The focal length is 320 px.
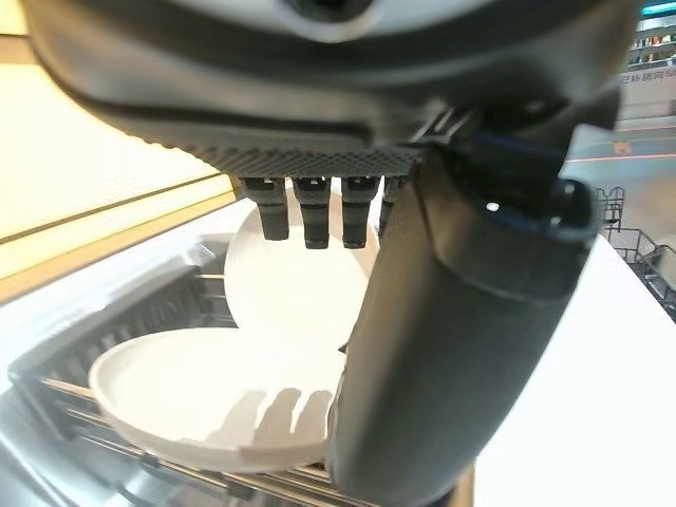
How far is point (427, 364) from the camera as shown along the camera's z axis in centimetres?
6.7

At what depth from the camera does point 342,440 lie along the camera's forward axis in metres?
0.091

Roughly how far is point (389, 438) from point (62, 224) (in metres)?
0.581

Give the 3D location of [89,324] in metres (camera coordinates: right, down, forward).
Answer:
(-0.265, 0.056, 0.323)

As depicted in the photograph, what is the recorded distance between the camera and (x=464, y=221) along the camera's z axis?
0.179 feet

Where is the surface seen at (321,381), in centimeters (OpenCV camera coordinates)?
(-2.3, 8.4, 23.6)

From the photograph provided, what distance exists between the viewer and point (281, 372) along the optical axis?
0.250 metres

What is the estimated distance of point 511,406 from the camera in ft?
0.239

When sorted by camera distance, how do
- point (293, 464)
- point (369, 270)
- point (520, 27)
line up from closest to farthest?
point (520, 27) < point (293, 464) < point (369, 270)

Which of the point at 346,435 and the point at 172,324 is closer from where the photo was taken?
the point at 346,435

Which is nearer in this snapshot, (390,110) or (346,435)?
(390,110)

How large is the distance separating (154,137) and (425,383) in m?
0.074

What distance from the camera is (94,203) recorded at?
1.663 feet

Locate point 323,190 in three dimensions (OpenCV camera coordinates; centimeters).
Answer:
(-1.1, -3.0, 12.5)

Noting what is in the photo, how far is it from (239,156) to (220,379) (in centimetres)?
21.7

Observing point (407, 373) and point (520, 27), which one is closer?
point (520, 27)

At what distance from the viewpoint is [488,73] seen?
0.046m

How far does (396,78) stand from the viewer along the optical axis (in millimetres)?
47

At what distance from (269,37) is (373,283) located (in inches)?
2.00

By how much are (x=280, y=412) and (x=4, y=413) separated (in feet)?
0.865

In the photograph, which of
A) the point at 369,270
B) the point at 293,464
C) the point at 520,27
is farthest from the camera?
the point at 369,270

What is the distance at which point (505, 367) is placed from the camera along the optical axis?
6.5cm

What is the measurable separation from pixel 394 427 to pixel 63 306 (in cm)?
36.5
